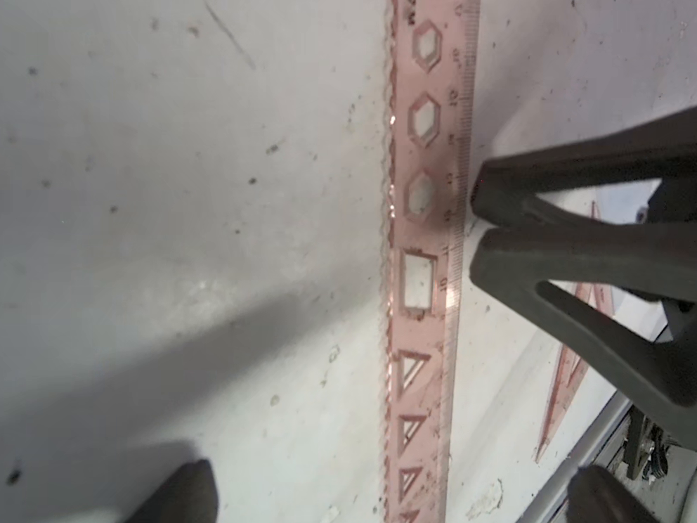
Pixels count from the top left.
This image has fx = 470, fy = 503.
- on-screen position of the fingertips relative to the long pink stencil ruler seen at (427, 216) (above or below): below
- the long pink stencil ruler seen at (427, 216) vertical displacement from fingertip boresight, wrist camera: 3.1 cm up
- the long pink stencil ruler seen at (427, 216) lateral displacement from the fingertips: 0.8 cm to the right
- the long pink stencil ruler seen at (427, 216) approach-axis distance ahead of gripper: 5.4 cm
